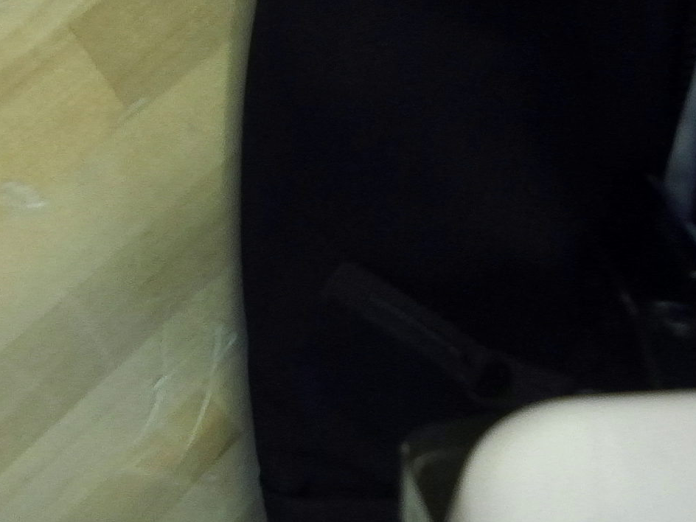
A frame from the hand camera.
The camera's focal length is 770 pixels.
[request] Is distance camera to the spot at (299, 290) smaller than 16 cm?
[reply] no
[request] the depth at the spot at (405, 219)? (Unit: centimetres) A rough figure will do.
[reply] 21 cm
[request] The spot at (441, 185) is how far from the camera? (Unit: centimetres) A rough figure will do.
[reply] 20 cm
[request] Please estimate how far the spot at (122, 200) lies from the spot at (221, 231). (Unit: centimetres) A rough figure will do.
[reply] 3 cm
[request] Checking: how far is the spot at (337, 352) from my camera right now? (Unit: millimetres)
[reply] 233 mm
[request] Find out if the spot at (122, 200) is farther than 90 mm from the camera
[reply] yes
